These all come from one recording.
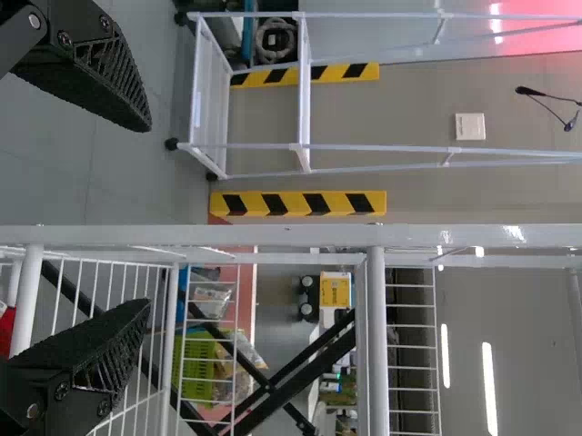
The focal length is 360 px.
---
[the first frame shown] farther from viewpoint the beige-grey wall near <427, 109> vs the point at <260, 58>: The point at <260, 58>
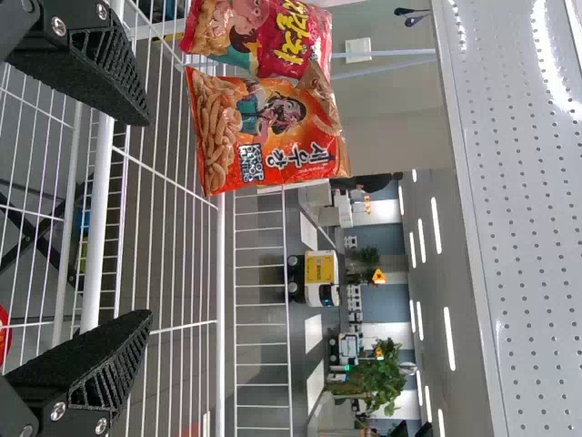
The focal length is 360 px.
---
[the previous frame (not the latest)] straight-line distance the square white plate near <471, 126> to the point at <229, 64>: 120 cm
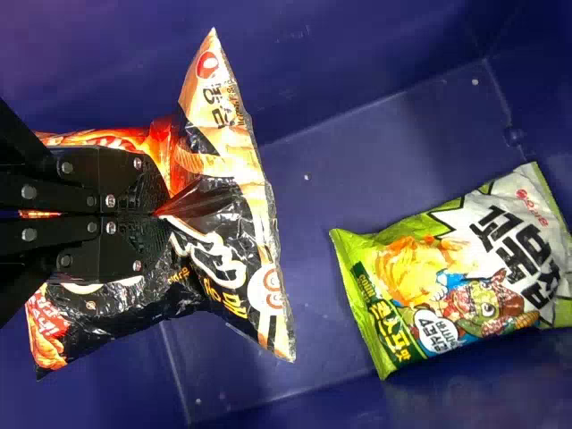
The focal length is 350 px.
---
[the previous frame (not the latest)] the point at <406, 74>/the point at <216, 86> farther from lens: The point at <406, 74>
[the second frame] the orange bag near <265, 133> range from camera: 49 cm
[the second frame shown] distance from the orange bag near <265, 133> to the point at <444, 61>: 28 cm
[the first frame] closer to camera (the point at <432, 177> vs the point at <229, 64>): The point at <432, 177>
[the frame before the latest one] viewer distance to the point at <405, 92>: 159 cm
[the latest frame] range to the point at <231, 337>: 26 cm
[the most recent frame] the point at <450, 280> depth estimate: 21 cm
